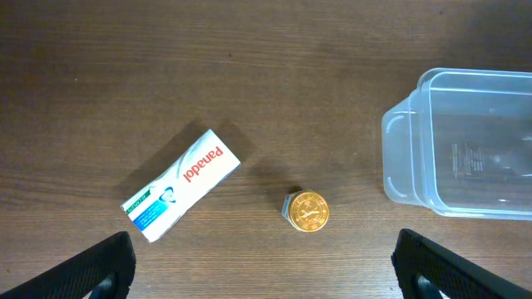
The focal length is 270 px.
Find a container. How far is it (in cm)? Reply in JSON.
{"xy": [457, 129], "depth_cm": 34.0}
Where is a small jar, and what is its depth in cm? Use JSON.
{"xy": [305, 208], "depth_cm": 26.2}
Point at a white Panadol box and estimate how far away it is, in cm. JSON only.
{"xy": [160, 203], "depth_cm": 27.1}
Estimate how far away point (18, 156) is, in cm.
30.2
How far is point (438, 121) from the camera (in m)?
0.340
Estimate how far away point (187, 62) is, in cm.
33.5
